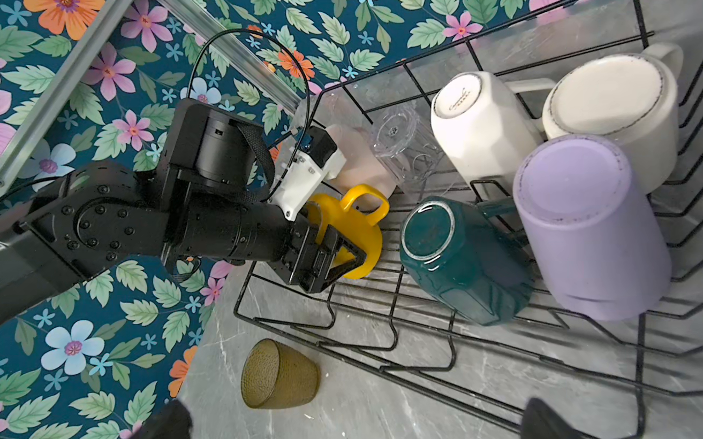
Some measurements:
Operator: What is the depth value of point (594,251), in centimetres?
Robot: 21.4
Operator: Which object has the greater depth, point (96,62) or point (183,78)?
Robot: point (183,78)
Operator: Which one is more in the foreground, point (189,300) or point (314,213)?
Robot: point (314,213)
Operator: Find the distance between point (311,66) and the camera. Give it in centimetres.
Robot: 75.6
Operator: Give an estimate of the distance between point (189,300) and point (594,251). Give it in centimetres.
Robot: 75.4
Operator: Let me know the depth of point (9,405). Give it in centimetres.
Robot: 58.4
